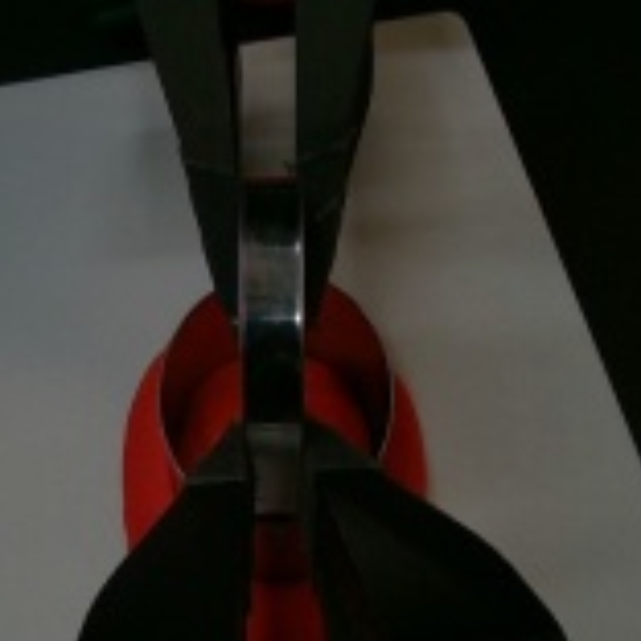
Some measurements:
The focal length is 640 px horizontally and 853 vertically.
Please tell me the depth of the spot at 260,638 as seen from the camera. Report lengths in mm.
150 mm
The spot at 482,454 closer than the spot at 302,495? Return a boolean.
False
From where this photo was taken, how far away is the spot at 302,622 (mm)?
151 mm
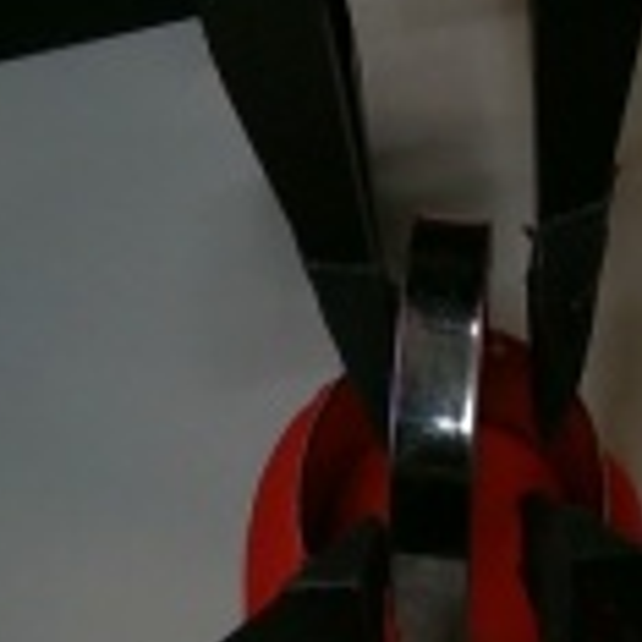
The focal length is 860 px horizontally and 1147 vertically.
Please tell me the depth of the spot at 611,584 as seen from the camera. Report lengths in mm.
107 mm
The spot at 46,233 closer than the spot at 293,595? Return a boolean.
False
From where this photo was taken, how far away is the spot at 397,46 (mm)?
226 mm
